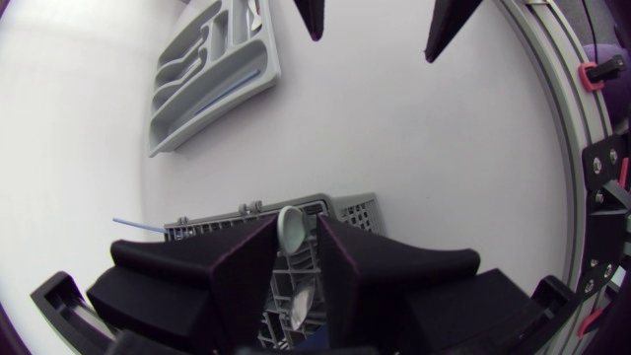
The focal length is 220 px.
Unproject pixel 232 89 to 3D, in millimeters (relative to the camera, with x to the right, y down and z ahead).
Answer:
(-123, -119, 343)

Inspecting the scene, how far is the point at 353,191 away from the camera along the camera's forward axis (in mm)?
231

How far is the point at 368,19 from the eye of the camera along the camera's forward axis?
0.234 metres

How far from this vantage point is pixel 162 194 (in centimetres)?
46.8

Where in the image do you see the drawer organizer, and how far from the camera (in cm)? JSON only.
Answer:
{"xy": [213, 73], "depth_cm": 33.1}

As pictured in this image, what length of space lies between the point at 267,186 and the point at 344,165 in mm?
110

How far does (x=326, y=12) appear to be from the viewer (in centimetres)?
26.7

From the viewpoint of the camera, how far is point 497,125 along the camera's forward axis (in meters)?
0.156

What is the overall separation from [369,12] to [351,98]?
0.125 m

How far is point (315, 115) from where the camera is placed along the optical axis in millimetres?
262

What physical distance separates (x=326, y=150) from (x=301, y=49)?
0.148 meters

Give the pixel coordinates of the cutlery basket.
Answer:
(351,209)

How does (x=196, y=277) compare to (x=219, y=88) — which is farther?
(x=219, y=88)

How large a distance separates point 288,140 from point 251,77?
0.127 meters

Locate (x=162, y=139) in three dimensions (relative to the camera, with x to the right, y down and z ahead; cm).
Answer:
(-33.1, -4.9, 43.6)

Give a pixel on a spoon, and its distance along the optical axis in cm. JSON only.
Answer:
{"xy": [291, 232], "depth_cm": 10.8}

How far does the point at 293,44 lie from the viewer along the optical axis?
0.954ft

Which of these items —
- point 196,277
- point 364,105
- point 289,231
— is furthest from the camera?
point 364,105

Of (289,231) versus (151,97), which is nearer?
(289,231)

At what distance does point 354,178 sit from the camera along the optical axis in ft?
0.760
